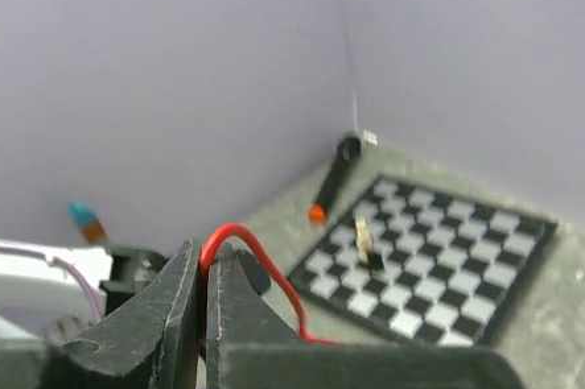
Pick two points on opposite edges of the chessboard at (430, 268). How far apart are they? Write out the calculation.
True size: about 32.0 cm
Edge pixels: (319, 238), (520, 293)
Size in the image = sqrt((520 - 319)^2 + (293 - 238)^2) = 208 px
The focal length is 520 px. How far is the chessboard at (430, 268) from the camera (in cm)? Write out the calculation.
Depth = focal length * true size / size in the image = 520 * 32.0 / 208 = 80.0 cm
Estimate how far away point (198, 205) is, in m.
1.018
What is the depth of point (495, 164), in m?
0.896
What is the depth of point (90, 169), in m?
0.864
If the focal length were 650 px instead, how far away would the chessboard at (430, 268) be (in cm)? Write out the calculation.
Depth = focal length * true size / size in the image = 650 * 32.0 / 208 = 100.0 cm
